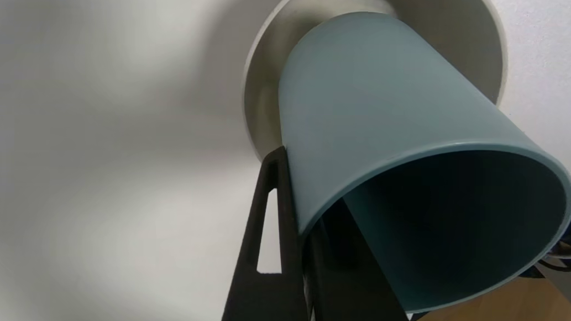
Between the bowl seen at (x=482, y=35) and point (x=54, y=210), the nearer to the camera turns out to be the bowl seen at (x=482, y=35).
The range from the camera to point (x=34, y=51) is 21 centimeters.
The camera sees point (x=201, y=315) at a depth of 32 centimeters.
Taking depth into account, point (x=201, y=315) and the bowl seen at (x=482, y=35) are 30 centimeters apart.
In camera coordinates, point (x=146, y=304) has a depth of 31 centimeters.
